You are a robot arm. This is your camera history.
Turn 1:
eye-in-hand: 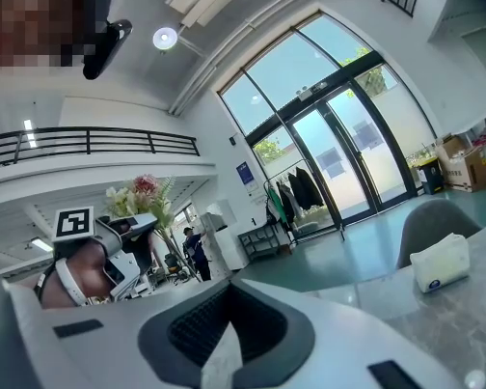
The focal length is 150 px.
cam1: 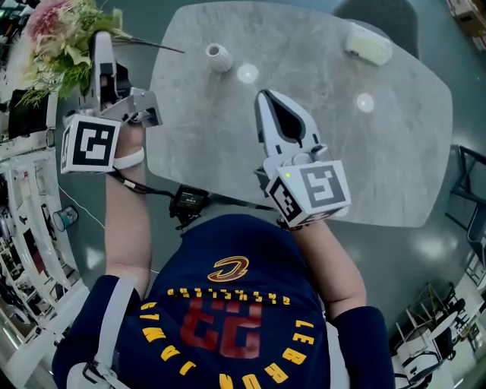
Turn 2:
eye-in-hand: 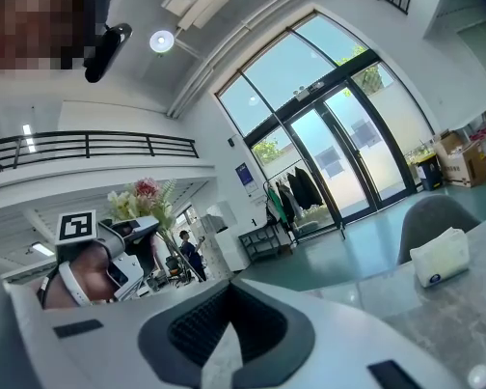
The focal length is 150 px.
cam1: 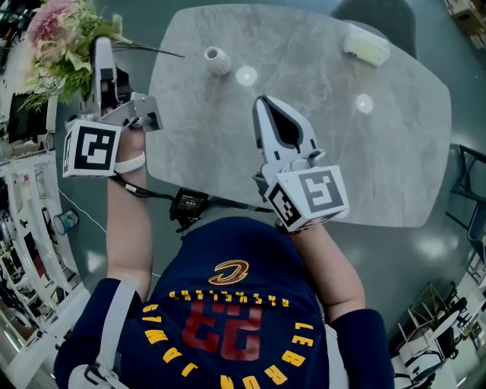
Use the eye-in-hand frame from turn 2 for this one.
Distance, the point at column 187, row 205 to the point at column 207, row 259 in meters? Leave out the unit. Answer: 2.04
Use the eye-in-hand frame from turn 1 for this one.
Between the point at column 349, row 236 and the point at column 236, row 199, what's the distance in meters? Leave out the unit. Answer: 2.54
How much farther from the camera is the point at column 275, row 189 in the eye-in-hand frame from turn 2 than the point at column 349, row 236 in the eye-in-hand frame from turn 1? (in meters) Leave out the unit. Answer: 1.01
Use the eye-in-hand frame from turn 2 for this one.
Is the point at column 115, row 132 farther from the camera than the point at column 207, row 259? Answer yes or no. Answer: no
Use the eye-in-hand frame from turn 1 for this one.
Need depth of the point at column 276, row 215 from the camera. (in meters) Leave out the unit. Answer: 2.89
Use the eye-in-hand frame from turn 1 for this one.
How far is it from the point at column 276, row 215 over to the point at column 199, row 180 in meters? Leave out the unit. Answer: 2.48
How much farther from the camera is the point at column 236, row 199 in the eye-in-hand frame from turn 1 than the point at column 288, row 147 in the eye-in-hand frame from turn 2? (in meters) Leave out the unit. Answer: 0.51
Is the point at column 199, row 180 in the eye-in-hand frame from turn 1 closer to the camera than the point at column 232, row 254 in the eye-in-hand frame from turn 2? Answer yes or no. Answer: no
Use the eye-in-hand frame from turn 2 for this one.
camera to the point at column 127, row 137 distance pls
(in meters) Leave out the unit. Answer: 2.60
